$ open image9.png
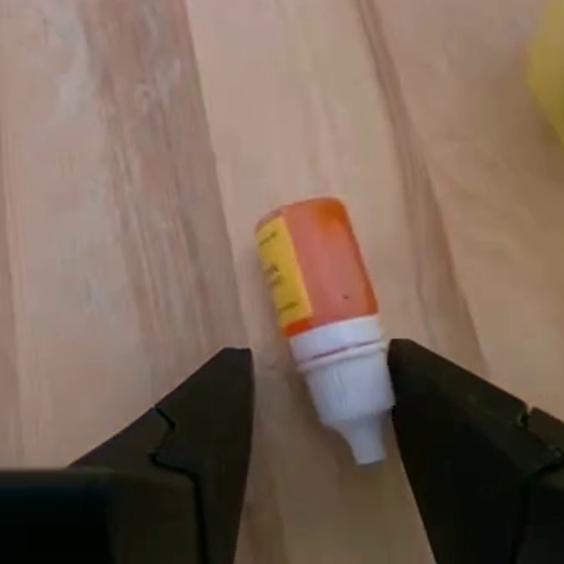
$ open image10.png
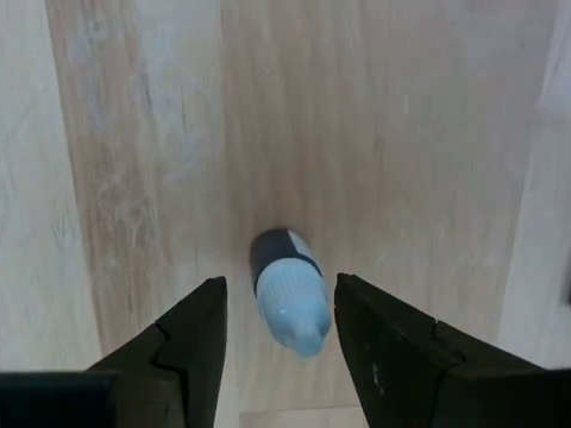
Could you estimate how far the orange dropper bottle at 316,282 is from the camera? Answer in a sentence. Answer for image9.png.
I'd estimate 9.4cm.
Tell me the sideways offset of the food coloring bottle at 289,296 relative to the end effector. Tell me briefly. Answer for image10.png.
0.1cm right or so.
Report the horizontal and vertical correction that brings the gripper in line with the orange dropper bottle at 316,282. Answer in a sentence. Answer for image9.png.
The offset is 0.2cm left and 2.0cm up.
